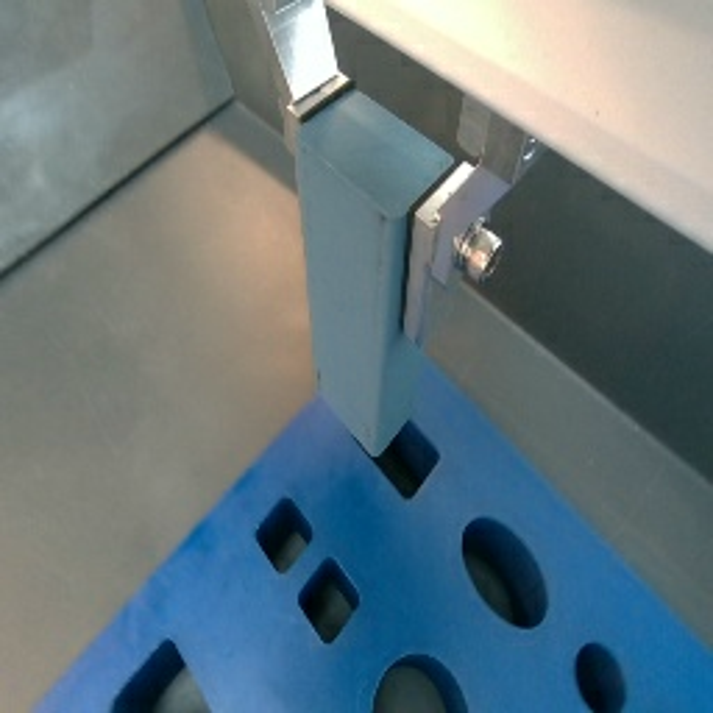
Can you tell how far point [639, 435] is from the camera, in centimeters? roughly 29.3 centimeters
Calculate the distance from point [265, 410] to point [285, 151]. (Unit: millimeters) roughly 207 millimeters
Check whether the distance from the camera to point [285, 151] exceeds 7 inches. yes
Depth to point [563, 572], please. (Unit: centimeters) roughly 20.9 centimeters
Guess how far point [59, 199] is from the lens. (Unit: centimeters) roughly 36.4 centimeters
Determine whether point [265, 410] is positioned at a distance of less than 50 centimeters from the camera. yes
